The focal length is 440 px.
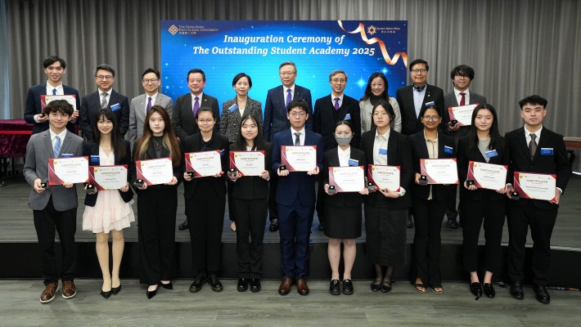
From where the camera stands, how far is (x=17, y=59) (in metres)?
8.35

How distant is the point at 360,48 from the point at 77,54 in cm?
528

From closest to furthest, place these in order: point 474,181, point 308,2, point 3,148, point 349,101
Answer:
point 474,181 < point 349,101 < point 3,148 < point 308,2

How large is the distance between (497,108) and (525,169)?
5609 millimetres

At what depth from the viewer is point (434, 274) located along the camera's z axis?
3.48m

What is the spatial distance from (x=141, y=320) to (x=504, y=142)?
9.68 feet

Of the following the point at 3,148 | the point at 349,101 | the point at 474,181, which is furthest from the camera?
the point at 3,148

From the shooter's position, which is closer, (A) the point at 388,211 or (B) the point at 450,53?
(A) the point at 388,211

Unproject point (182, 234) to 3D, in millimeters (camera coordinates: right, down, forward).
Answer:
(-994, 649, 4004)

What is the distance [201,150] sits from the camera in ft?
11.1

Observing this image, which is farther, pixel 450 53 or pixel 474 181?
pixel 450 53

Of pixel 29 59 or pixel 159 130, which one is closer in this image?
pixel 159 130

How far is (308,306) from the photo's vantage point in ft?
10.6

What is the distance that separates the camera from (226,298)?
3350 millimetres

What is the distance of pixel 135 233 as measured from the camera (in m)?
4.02

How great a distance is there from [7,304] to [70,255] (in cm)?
58

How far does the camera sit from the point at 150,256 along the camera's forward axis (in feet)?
11.1

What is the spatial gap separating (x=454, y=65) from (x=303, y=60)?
3.00 metres

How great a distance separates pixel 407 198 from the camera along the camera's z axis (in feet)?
11.0

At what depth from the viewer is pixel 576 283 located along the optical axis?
3566 mm

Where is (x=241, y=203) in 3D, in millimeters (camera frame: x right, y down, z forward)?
(-380, 316, 3406)

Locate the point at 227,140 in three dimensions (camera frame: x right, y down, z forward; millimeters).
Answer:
(-506, -189, 3535)

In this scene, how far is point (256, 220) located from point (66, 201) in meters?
1.40
